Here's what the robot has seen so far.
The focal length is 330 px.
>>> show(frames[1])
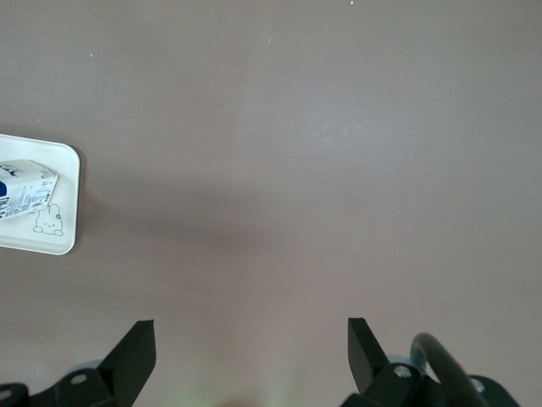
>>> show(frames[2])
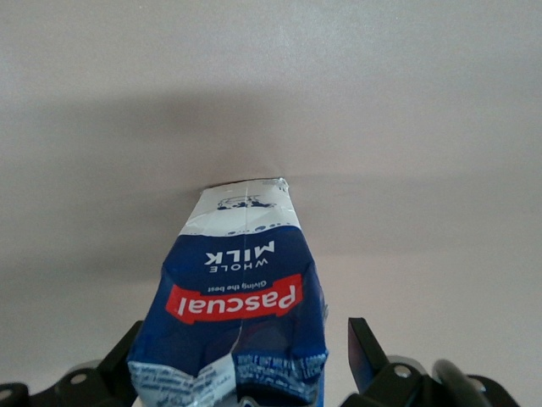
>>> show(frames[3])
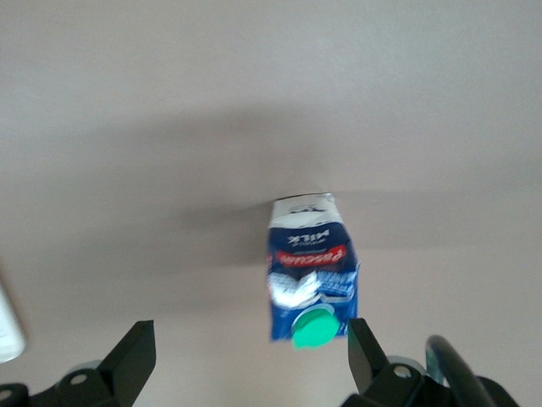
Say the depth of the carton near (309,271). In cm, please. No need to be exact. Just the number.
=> 24
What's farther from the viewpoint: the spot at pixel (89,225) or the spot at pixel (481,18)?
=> spot at pixel (89,225)
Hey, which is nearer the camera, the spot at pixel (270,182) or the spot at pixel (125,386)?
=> spot at pixel (125,386)
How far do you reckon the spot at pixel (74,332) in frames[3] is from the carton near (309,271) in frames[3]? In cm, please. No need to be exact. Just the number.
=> 44
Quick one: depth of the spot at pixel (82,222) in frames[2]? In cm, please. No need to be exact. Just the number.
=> 28
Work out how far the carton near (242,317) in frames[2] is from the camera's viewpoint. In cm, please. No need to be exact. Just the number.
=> 12
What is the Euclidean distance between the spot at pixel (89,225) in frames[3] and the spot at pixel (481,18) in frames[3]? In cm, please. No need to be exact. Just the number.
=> 53
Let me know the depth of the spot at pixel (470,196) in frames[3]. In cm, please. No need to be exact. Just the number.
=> 41
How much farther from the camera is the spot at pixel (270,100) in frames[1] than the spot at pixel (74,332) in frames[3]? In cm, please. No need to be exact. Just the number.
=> 10
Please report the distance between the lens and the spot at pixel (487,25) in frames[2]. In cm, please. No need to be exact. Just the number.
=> 25
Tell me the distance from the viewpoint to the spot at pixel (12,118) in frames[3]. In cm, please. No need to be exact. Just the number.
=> 39
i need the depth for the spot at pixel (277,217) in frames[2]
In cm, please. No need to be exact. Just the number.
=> 20
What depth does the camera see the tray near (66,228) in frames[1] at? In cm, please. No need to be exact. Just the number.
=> 64
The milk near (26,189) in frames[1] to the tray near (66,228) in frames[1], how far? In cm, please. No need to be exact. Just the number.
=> 12
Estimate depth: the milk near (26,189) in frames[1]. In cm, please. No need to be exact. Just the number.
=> 55
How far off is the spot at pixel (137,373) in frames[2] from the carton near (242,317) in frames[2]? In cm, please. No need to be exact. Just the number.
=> 4
